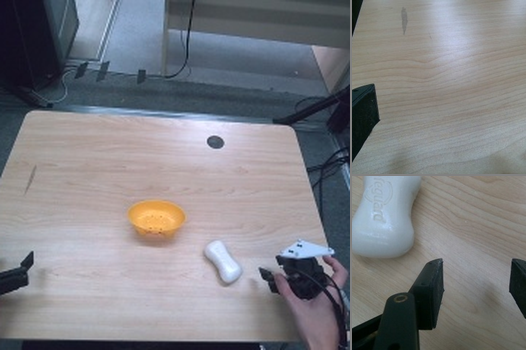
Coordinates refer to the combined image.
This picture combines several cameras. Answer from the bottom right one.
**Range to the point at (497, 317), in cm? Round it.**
12 cm.

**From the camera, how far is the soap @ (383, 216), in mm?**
125 mm.

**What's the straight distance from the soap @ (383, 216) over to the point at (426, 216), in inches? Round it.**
2 in.

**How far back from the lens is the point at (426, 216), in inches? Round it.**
6 in.

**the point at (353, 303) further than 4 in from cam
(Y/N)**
Y.

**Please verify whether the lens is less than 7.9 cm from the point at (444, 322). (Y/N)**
N.

